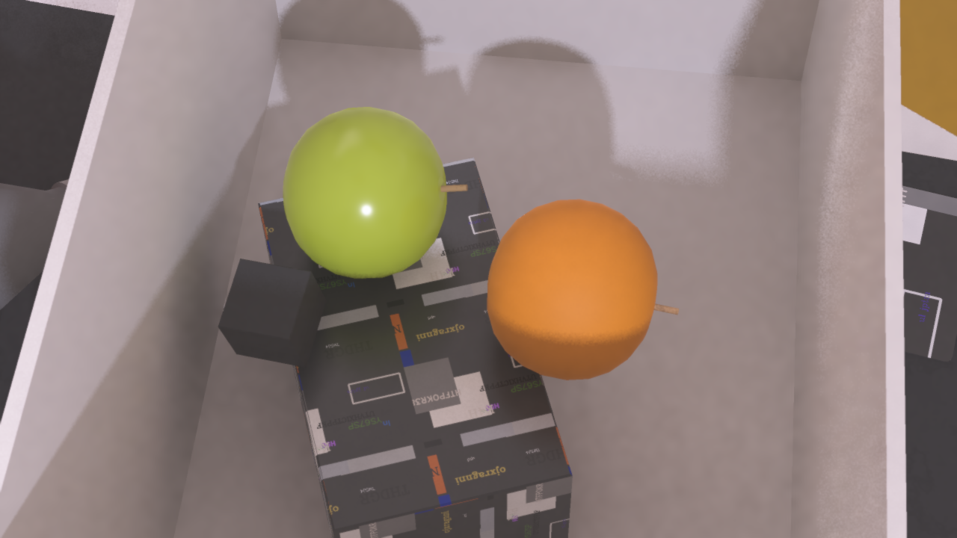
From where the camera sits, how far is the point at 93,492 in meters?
0.620

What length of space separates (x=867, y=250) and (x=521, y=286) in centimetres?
13.2

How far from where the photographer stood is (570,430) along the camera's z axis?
772mm

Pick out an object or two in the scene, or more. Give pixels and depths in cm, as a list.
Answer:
- cube [272, 312]: 69.3 cm

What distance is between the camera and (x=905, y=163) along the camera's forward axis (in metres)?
0.847

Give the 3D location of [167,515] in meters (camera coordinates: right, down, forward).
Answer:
(-0.124, 0.098, 0.734)

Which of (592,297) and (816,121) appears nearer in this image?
(592,297)

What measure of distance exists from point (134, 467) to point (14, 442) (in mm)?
146

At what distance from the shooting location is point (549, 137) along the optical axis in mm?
854

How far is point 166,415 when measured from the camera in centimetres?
71.6

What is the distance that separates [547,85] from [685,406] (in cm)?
18.0

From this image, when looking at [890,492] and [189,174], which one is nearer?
[890,492]

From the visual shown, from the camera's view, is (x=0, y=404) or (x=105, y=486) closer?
(x=105, y=486)

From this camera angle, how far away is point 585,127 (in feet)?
2.809

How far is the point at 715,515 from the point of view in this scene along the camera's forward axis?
0.751 m

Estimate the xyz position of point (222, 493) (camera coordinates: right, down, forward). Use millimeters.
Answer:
(-106, 93, 758)

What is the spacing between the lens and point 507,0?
844mm

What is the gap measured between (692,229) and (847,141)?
157 mm
